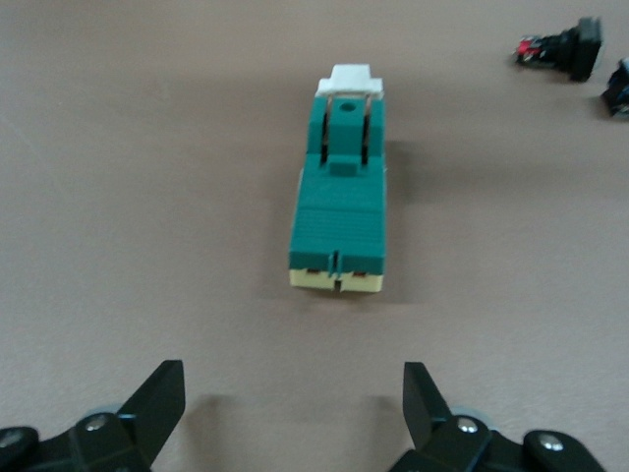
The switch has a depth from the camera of 18 centimeters.
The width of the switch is 4 centimeters.
